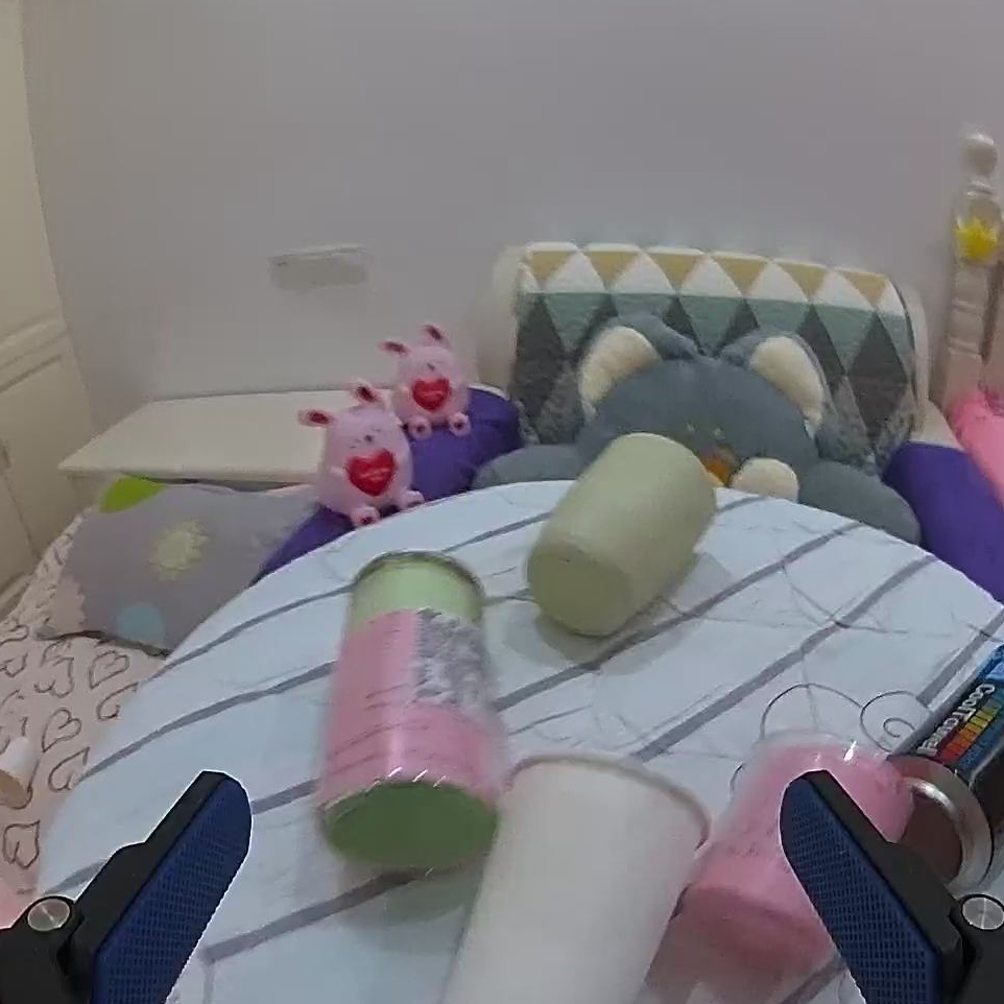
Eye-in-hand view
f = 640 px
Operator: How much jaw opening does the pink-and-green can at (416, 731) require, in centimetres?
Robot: 6.6 cm
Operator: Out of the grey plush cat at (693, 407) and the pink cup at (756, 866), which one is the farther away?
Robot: The grey plush cat, by depth.
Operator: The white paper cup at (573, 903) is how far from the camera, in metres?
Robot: Around 0.164 m.
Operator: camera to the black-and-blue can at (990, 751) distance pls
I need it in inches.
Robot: Around 7.0 in.
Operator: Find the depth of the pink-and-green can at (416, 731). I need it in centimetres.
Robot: It's 21.1 cm away.
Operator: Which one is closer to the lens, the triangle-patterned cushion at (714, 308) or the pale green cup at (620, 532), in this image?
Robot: That would be the pale green cup.
